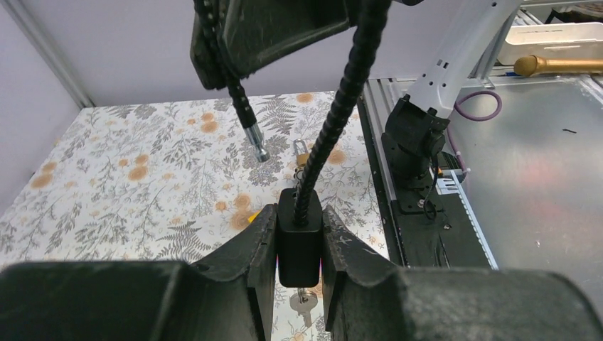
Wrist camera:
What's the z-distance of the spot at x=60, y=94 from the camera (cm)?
74.2 cm from the camera.
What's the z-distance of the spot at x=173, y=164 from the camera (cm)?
63.2 cm from the camera.
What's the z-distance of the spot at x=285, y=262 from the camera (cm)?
12.3 cm from the camera.
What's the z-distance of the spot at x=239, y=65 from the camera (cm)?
9.3 cm from the camera.
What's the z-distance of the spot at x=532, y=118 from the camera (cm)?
65.1 cm from the camera.
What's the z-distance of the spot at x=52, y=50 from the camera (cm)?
69.9 cm from the camera.
